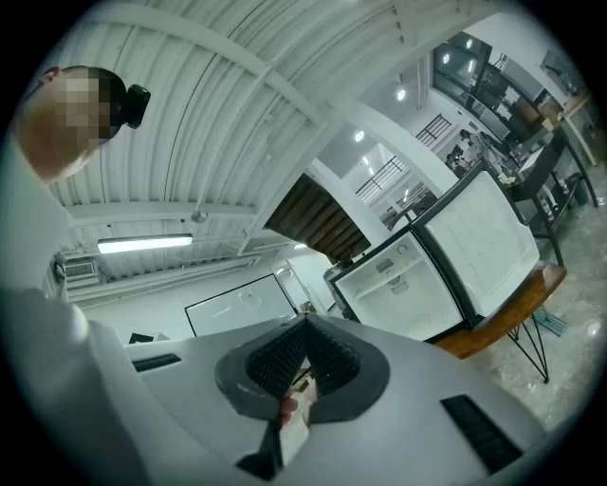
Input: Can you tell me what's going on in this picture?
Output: A wide fisheye view from a gripper shows a room with a ribbed ceiling, a small open fridge on a wooden table, a whiteboard, and a person with a blurred face at the left.
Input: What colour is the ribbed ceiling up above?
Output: The ribbed ceiling is white.
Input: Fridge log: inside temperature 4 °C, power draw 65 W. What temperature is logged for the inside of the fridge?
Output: The logged inside temperature is 4 °C.
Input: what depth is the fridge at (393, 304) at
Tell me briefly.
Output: Depth: 0.66 meters.
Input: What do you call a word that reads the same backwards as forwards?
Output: It is called a palindrome.
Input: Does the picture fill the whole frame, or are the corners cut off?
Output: The corners are cut off by black, as the fisheye lens gives a rounded view.
